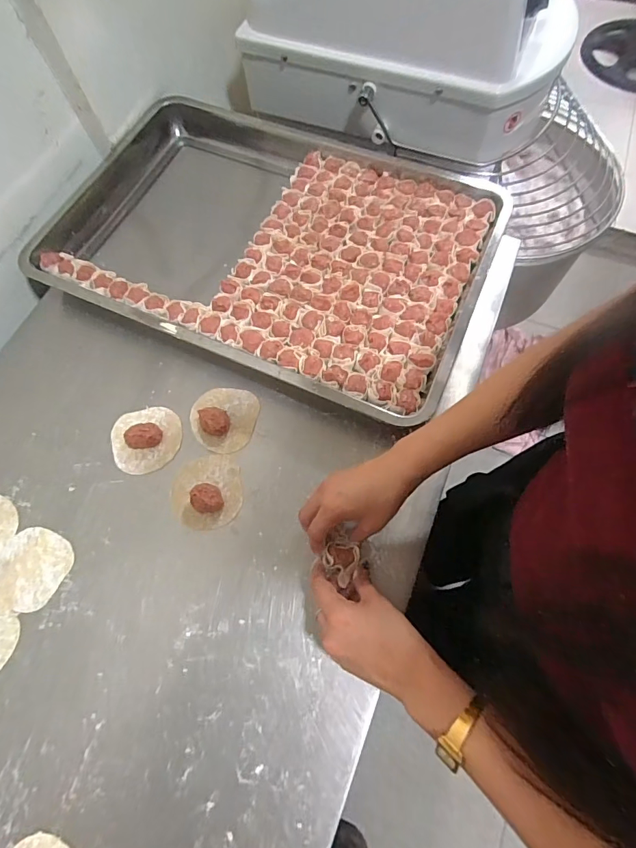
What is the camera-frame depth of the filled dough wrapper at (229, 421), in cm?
52.6
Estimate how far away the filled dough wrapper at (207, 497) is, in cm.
48.7
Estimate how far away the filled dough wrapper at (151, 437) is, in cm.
52.2
